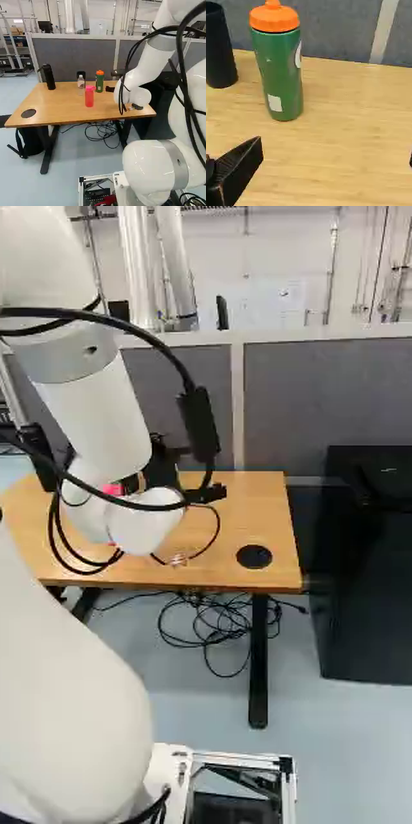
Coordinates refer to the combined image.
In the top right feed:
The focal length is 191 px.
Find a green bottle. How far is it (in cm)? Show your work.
Location: (278, 73)
Edges: (256, 61), (301, 56)
Size in pixels = √((301 − 256)² + (61 − 56)²) = 45 px
Real size ≈ 6.9 cm
Distance from the camera = focal length × real size / size in pixels = 191 × 6.9 / 45 = 29.3 cm
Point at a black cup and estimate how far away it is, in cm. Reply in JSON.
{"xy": [208, 46], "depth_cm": 36.9}
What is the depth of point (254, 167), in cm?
17.0
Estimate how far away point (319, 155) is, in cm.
33.6
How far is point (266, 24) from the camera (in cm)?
26.0
